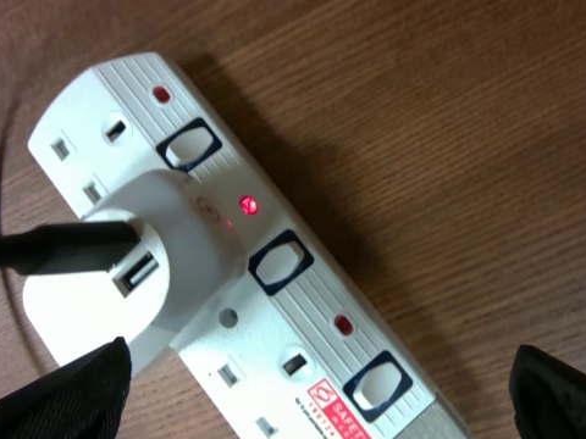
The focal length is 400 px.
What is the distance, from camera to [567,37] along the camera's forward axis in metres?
0.131

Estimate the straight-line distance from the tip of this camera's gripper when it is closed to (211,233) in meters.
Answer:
0.047

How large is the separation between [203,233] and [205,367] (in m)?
0.059

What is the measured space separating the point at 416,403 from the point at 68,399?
10.3 cm

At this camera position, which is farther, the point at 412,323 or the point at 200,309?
the point at 412,323

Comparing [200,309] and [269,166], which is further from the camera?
[269,166]

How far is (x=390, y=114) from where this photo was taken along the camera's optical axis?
0.149 meters

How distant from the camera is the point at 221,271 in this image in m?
0.118

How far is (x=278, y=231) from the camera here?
142 mm

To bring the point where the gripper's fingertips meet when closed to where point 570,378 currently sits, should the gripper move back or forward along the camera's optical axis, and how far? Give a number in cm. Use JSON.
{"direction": "back", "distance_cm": 2.4}

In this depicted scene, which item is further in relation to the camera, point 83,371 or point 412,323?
point 412,323

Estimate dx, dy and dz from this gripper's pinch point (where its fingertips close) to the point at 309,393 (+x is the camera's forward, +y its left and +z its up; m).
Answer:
(0.040, 0.001, -0.024)

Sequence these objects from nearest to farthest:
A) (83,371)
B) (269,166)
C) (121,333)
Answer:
1. (83,371)
2. (121,333)
3. (269,166)

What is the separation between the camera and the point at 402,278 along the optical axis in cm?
15.0

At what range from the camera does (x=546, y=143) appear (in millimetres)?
134

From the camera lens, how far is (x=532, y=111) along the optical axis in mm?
135

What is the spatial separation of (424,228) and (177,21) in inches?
5.30

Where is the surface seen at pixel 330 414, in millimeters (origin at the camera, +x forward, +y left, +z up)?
(132, -13, -65)

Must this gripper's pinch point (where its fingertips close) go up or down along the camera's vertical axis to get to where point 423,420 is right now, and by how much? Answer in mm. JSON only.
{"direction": "down", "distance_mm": 33}

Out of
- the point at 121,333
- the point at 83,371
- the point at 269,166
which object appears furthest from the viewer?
the point at 269,166

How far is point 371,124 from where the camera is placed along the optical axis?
0.151 meters

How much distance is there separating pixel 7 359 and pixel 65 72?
0.141 m

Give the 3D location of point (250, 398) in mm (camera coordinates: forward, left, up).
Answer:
(140, 15, -63)

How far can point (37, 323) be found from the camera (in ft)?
0.405

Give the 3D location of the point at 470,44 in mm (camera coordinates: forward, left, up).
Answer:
(140, -65, 64)
